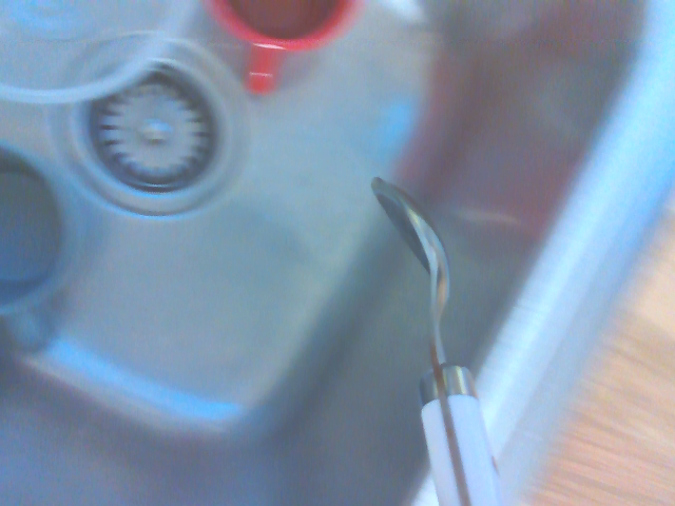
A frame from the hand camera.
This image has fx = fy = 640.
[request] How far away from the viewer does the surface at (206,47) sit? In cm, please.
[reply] 42.3 cm
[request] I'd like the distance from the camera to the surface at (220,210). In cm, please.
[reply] 43.5 cm
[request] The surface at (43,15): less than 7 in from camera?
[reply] no
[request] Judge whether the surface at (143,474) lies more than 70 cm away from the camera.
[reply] no
